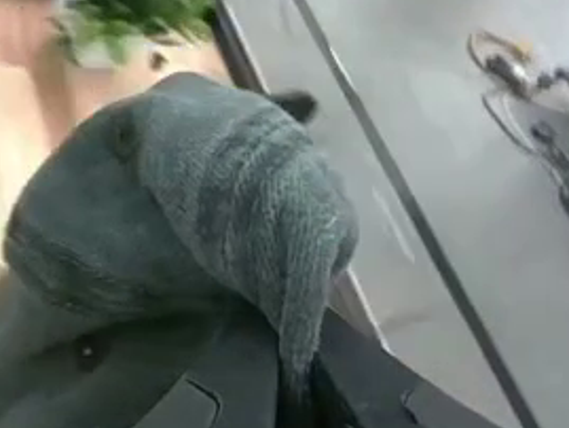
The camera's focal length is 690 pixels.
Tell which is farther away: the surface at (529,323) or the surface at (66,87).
surface at (529,323)
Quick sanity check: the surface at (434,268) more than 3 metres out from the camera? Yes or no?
no
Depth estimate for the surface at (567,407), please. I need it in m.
2.14
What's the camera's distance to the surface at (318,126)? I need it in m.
2.29
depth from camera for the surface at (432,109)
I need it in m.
2.77
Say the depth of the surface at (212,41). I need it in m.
0.75
